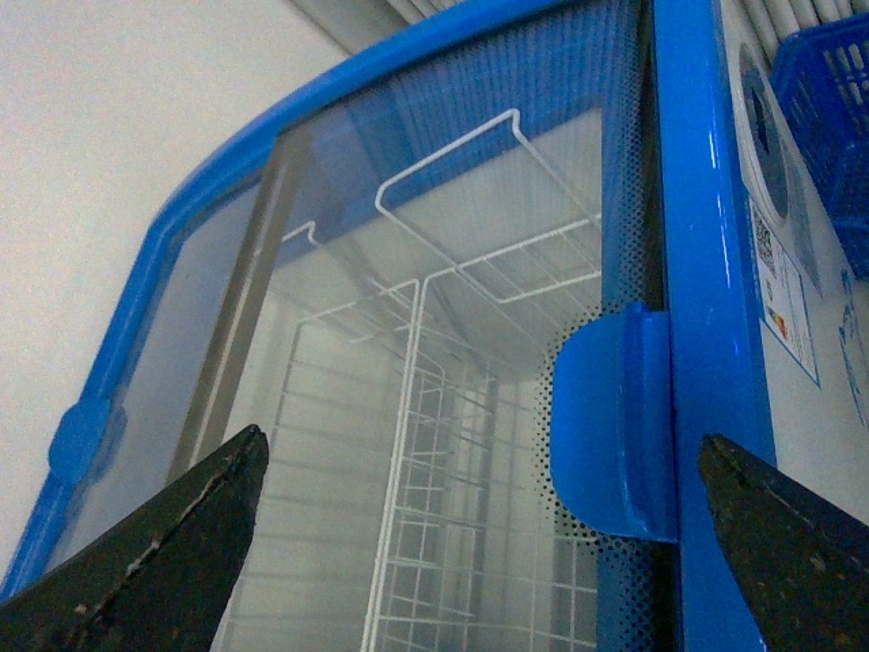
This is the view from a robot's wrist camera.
Q: What's your best estimate of how long the handle at (611, 423) is in cm?
A: 7.7
Q: I'd like to know the width of the handle at (611, 423). [cm]
A: 4.0
Q: Not the pixel distance, the real one: how far is the blue plastic basket at (828, 82) from the handle at (611, 423) in cm?
A: 91.8
Q: For the handle at (611, 423) and the blue plastic basket at (828, 82), which is farther from the camera?
A: blue plastic basket
